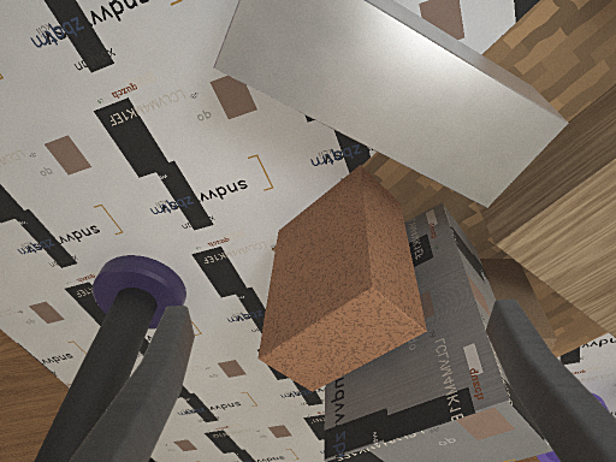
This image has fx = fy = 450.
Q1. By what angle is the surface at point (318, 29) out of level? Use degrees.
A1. 0

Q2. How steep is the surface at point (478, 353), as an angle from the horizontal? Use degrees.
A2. 90

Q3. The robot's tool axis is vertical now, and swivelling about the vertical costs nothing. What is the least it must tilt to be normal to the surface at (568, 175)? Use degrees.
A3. 90

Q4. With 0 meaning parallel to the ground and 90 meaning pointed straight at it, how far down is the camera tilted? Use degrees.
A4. 52

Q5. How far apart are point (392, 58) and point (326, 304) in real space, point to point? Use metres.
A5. 0.15

